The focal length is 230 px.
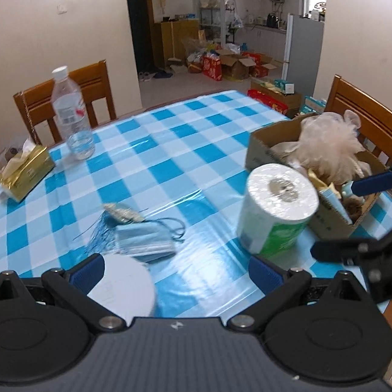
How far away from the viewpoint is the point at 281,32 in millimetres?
3259

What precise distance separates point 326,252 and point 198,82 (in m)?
3.223

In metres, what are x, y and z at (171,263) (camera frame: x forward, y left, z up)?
(0.316, 0.034, -0.097)

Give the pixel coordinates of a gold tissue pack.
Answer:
(25, 170)

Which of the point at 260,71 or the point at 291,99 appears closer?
the point at 291,99

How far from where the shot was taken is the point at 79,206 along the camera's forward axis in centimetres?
38.5

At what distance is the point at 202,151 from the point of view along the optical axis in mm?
497

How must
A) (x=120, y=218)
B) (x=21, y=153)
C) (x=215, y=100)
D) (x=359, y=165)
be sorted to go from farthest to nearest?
(x=215, y=100), (x=21, y=153), (x=359, y=165), (x=120, y=218)

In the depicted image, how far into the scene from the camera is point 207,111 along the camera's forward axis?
631 mm

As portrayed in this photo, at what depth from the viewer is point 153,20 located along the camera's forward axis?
115.93 inches

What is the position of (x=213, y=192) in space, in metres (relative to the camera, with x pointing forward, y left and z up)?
(0.411, -0.032, 0.007)

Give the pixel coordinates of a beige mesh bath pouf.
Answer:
[330,147]

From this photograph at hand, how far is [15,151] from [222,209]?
77.00 inches

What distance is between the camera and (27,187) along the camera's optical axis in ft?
1.307

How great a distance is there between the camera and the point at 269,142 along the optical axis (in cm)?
45.0

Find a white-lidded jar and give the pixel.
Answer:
(122,290)

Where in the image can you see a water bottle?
(70, 117)

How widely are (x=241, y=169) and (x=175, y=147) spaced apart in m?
0.157

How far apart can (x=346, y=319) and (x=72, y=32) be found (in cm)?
214.7

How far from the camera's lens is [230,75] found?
9.727ft

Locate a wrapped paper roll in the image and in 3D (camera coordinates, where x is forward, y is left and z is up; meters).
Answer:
(277, 211), at (0.255, -0.097, -0.017)

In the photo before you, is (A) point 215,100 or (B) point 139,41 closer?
(A) point 215,100

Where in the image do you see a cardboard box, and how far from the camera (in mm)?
[265,150], 384 mm
